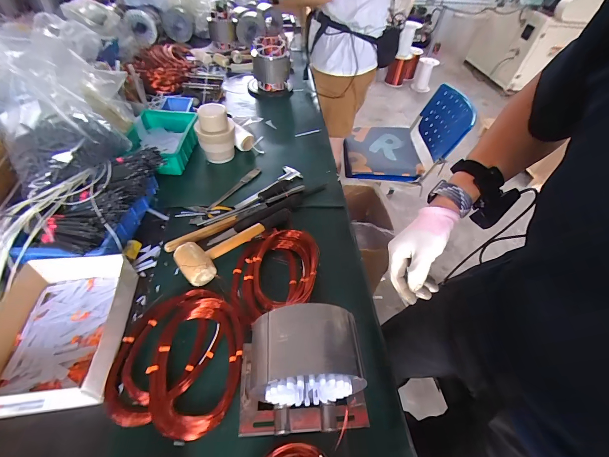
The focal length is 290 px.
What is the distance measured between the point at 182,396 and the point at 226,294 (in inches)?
7.31

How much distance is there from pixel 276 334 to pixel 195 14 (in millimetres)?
2528

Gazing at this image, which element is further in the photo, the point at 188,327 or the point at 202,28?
the point at 202,28

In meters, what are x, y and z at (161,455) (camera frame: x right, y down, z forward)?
(-0.215, 0.340, 0.429)

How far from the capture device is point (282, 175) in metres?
0.874

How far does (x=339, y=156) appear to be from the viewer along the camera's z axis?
64.49 inches

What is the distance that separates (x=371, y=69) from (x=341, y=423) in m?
1.420

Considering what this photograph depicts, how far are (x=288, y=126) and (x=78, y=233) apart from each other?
0.879 meters

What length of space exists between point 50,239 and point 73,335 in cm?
19.1

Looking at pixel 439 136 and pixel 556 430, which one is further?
pixel 439 136

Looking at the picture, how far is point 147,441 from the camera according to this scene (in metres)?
0.447

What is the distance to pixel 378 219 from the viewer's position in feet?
4.404

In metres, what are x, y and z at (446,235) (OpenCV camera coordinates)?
(0.200, 0.010, 0.405)

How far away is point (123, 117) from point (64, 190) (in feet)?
1.292

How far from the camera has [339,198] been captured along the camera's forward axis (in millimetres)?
855

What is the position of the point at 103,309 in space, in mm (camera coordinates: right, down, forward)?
(-393, 158, 561)

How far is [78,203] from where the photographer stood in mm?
608

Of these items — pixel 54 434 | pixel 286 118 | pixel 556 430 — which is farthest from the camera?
pixel 286 118

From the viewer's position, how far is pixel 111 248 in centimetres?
58.4

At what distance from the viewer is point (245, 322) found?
1.798 feet

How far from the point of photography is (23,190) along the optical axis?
626 millimetres

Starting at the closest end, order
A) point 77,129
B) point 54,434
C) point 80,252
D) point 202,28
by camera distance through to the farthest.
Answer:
1. point 54,434
2. point 80,252
3. point 77,129
4. point 202,28

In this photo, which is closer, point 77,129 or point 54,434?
point 54,434
